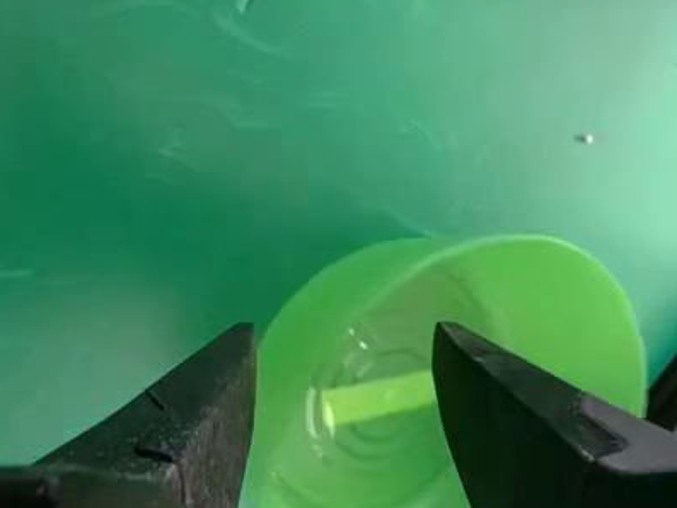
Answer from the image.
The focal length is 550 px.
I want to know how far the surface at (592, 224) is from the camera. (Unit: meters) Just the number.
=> 0.198
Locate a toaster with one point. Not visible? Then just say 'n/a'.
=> n/a
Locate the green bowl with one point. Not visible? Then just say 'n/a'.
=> (514, 304)
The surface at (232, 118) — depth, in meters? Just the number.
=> 0.140
